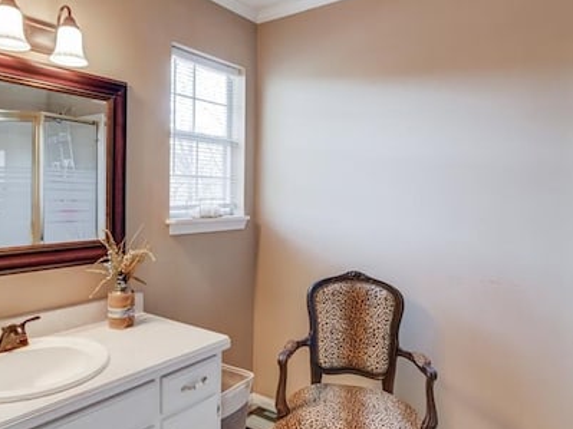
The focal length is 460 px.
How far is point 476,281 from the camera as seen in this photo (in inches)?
88.3

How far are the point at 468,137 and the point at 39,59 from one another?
1.91m

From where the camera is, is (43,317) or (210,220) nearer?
(43,317)

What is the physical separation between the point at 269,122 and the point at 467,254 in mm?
1389

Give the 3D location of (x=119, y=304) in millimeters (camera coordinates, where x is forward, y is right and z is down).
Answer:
(1905, -701, 379)

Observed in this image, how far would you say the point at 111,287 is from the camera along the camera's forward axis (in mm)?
2089

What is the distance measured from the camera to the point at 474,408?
7.39 feet

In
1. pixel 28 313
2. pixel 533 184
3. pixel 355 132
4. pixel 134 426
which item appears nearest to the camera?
pixel 134 426

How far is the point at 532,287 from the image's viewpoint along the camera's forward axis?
6.92 feet

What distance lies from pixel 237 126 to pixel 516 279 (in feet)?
5.72

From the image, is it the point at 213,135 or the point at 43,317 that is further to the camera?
the point at 213,135

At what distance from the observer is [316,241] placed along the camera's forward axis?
2711mm

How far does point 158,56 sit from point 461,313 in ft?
6.40

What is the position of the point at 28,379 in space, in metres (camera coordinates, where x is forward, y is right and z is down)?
(1.59, -0.91, 0.58)

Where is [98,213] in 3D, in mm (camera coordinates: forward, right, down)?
(2032, -847, -7)

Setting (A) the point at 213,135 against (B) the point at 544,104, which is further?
(A) the point at 213,135

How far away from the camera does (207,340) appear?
70.8 inches

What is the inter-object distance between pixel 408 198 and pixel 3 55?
6.25ft

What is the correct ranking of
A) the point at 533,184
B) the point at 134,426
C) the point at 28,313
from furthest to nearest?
1. the point at 533,184
2. the point at 28,313
3. the point at 134,426

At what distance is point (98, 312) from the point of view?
6.57 ft

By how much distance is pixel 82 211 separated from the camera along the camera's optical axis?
1967 mm

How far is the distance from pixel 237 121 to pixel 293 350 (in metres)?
1.45

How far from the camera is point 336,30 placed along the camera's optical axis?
8.58 ft
